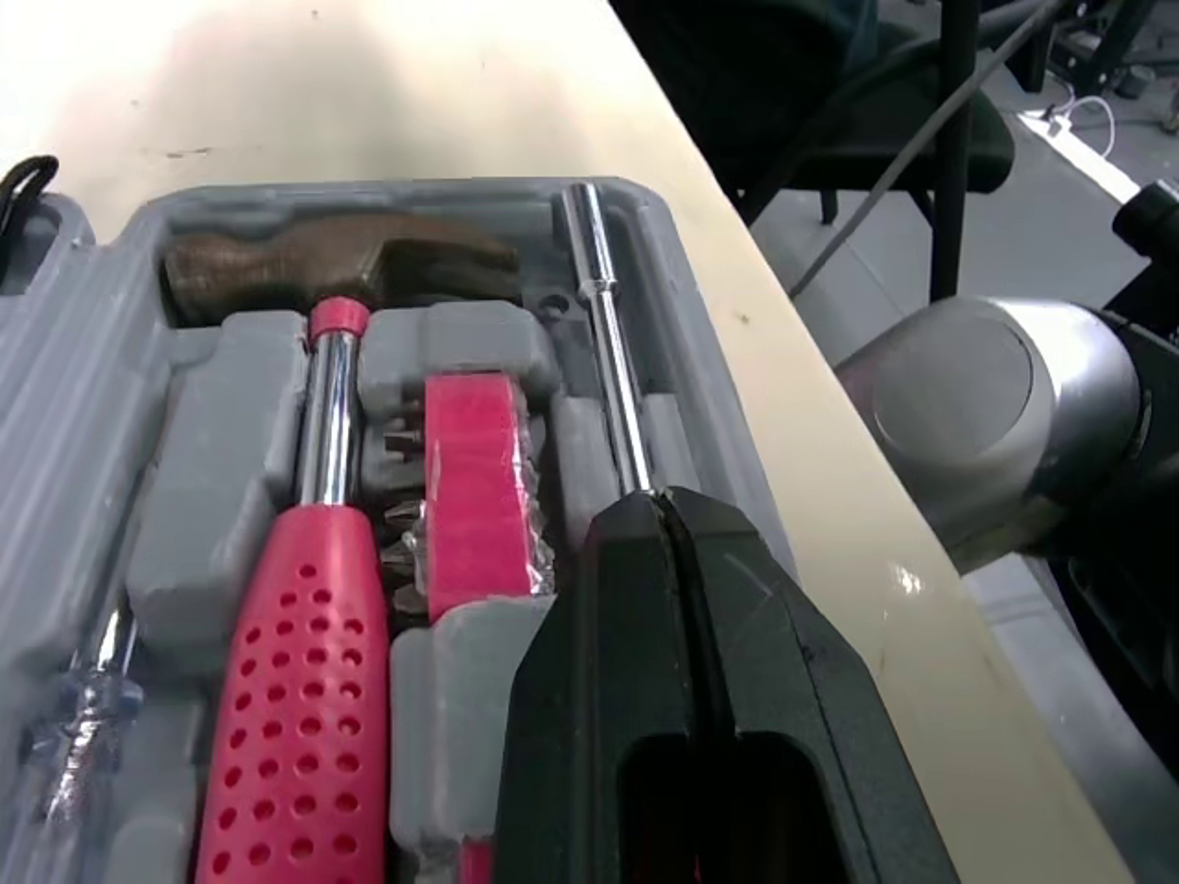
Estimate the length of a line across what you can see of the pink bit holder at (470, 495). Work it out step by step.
Actual size: about 1.6 cm
Edge pixels: (426, 497), (527, 494)
Apparent size = sqrt((527 - 426)^2 + (497 - 494)^2) = 101 px
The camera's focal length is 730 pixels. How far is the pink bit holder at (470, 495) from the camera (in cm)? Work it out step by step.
Depth = focal length * actual size / apparent size = 730 * 1.6 / 101 = 11.6 cm
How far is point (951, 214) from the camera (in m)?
0.767
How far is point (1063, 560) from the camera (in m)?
0.261
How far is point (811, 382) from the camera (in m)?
0.156
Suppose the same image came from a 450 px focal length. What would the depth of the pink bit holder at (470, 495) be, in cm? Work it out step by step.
Depth = focal length * actual size / apparent size = 450 * 1.6 / 101 = 7.1 cm
